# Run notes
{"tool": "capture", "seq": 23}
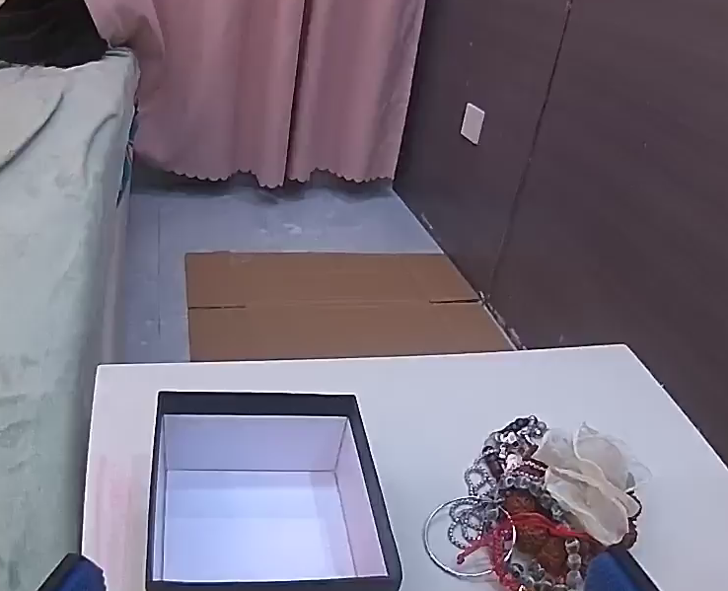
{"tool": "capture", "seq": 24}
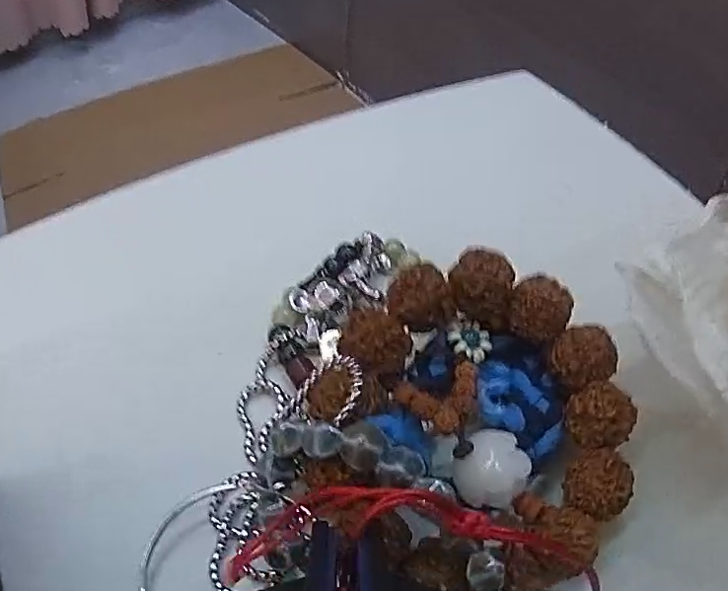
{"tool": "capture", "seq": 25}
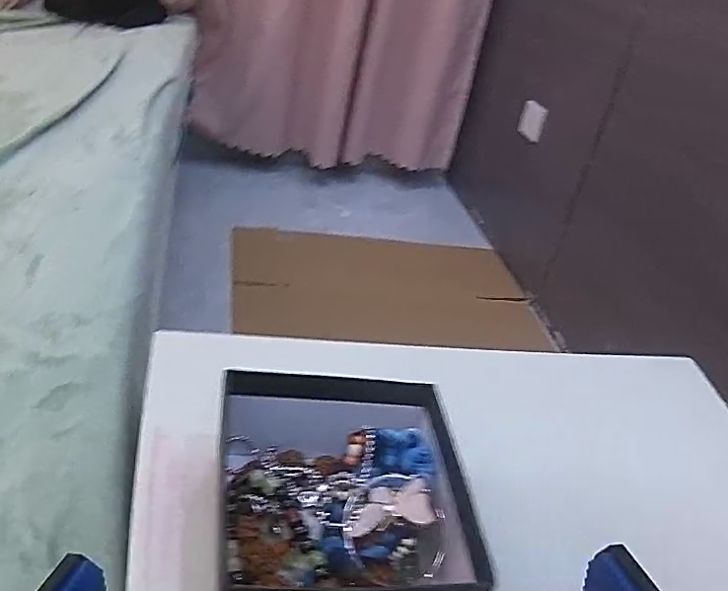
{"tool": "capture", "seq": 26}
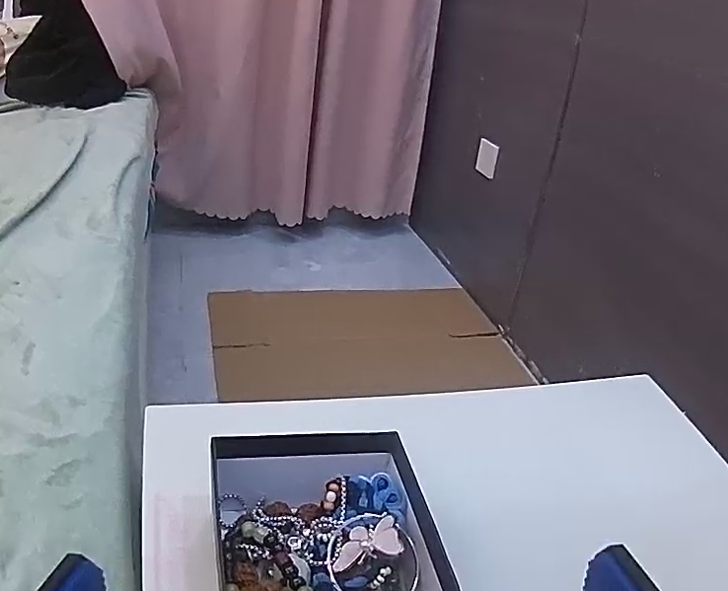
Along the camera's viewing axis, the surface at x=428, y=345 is 1382 mm out.
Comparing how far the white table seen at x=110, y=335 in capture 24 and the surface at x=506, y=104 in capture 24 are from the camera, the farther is the surface at x=506, y=104 in capture 24.
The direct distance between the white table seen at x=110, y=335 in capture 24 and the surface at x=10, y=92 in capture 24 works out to 1362 mm.
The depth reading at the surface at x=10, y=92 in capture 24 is 1203 mm.
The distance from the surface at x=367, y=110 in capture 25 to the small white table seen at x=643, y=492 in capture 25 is 1503 mm.
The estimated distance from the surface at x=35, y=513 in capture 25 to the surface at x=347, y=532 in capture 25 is 155 mm.
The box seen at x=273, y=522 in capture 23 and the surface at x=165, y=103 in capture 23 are 1533 mm apart.
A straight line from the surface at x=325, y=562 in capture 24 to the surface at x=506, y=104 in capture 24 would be 252 mm long.
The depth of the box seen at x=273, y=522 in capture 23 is 306 mm.
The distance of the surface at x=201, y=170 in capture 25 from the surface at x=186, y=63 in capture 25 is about 617 mm.
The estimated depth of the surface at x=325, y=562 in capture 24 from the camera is 93 mm.
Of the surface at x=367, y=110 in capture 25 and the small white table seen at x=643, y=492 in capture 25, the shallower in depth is the small white table seen at x=643, y=492 in capture 25.
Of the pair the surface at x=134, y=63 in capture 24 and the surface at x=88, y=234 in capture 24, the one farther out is the surface at x=134, y=63 in capture 24.
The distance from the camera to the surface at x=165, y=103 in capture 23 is 1589 mm.
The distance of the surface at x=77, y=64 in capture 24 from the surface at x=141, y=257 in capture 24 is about 1349 mm.
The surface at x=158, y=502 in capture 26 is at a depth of 333 mm.
